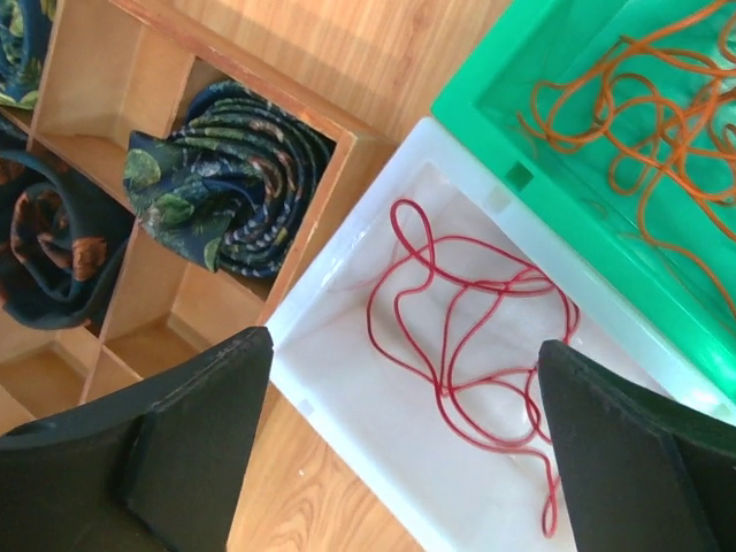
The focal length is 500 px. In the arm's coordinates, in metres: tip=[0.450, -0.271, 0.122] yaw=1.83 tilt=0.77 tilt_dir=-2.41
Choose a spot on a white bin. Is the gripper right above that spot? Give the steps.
White bin: at (462, 493)
Where the gripper would land: (490, 283)
Offset right in the picture ≈ 0.005 m, ignoring height (the point only appears left of the landing spot because of the viewpoint)
Offset up in the picture ≈ -0.082 m
Picture right, in the arm's axes = (cos(yaw), sin(yaw)) = (cos(1.83), sin(1.83)) = (-0.256, 0.967)
Picture up, in the arm's axes = (-sin(yaw), cos(yaw)) = (-0.967, -0.256)
Move = offset right · picture right + offset up · picture up = 0.005 · (-0.256, 0.967) + (-0.082) · (-0.967, -0.256) = (0.078, 0.026) m
Goal = tip + move = (0.450, -0.271) + (0.078, 0.026) = (0.528, -0.245) m
Length of the move = √(0.078² + 0.026²) = 0.082 m
Lined up (within 0.02 m)? 0.082 ≥ 0.02, so no
